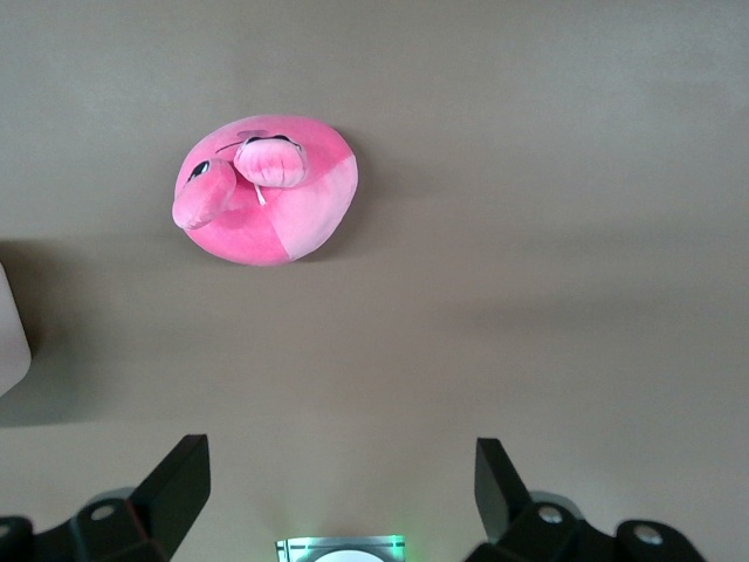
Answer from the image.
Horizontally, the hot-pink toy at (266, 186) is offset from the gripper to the left.
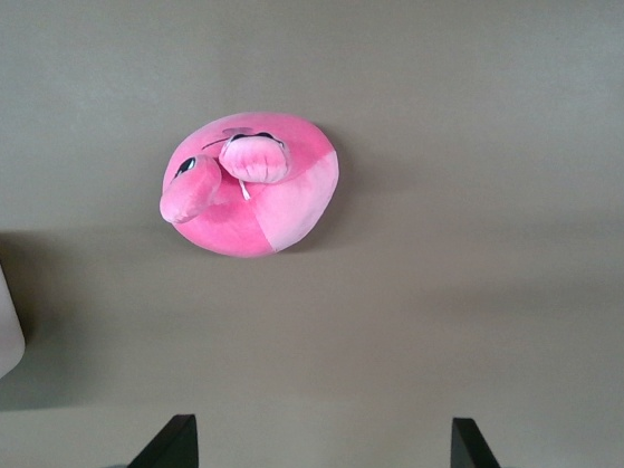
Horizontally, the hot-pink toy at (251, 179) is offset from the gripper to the left.
